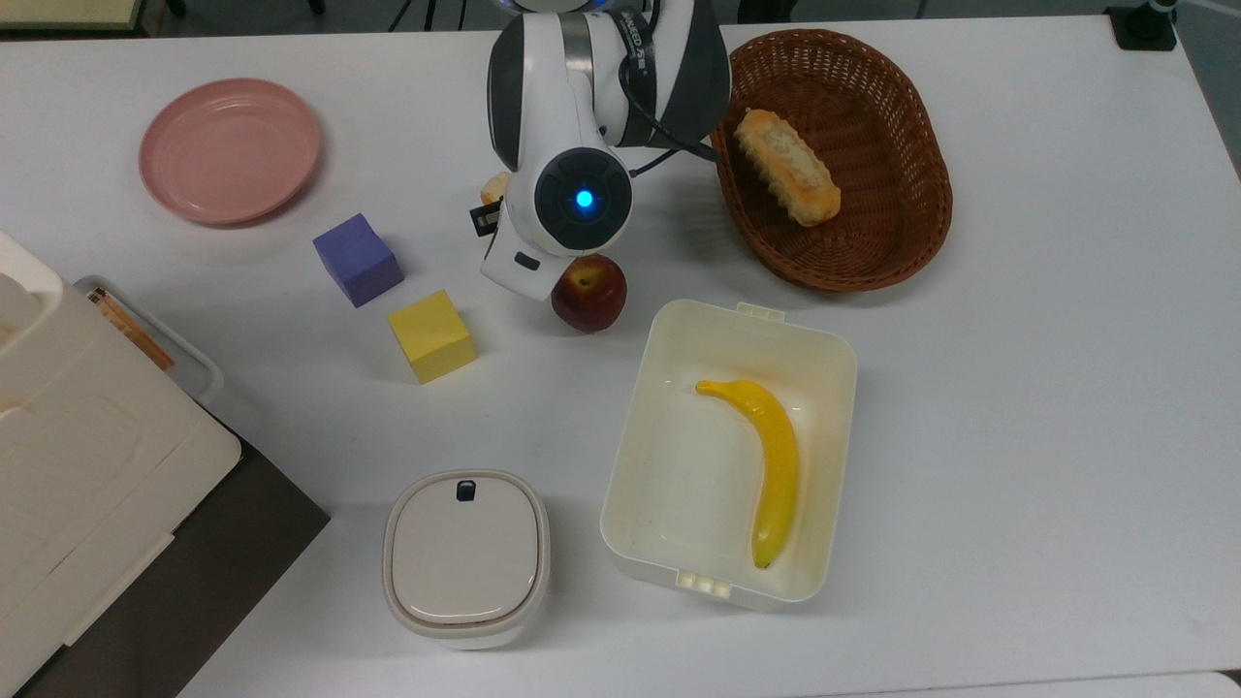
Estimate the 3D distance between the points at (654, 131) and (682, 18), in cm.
8.2
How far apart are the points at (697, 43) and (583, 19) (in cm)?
8.4
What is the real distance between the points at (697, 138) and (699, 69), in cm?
5.3
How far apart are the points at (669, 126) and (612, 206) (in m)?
0.090
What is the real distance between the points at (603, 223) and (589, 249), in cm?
2.5
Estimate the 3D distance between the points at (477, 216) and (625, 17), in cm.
26.6
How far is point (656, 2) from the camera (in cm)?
65.6
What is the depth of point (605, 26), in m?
0.619
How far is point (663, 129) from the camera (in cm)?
64.5
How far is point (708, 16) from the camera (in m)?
0.635
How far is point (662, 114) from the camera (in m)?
0.635
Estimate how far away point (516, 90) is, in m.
0.611
